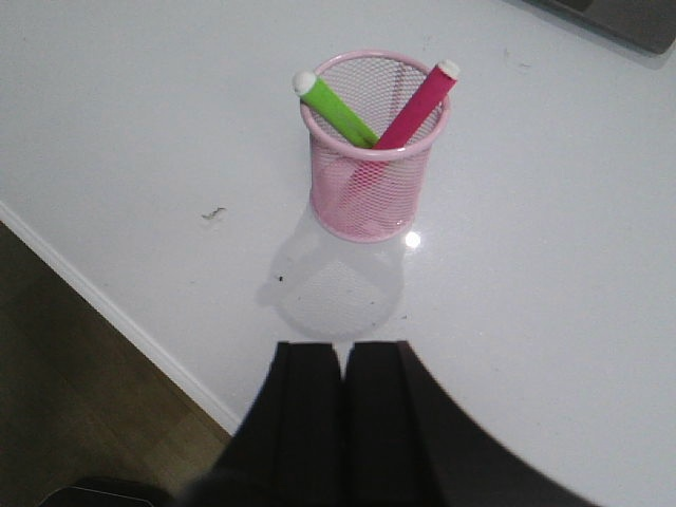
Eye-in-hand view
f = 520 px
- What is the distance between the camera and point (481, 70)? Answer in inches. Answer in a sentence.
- It's about 18.7 in away.
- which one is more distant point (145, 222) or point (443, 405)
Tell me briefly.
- Probably point (145, 222).
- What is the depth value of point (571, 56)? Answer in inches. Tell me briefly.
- Roughly 19.2 in.
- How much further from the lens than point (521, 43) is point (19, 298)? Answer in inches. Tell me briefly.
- 26.6 in farther.
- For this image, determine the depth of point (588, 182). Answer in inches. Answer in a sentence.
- I'd say 16.1 in.
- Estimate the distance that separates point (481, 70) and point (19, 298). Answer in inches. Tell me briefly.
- 44.3 in
